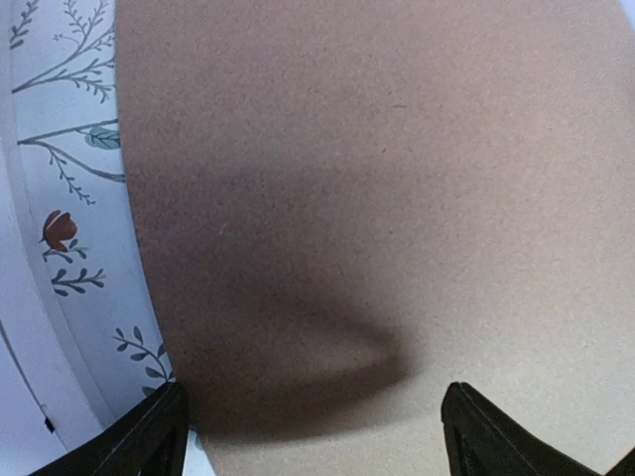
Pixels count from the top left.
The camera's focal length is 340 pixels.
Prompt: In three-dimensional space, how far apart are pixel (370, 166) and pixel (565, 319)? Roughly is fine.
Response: 11 centimetres

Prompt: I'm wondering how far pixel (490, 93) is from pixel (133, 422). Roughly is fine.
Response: 16 centimetres

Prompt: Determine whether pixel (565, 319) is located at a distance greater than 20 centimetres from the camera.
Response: No

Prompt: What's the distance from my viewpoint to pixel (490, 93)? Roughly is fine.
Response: 12 centimetres

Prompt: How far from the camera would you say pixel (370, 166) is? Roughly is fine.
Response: 11 centimetres

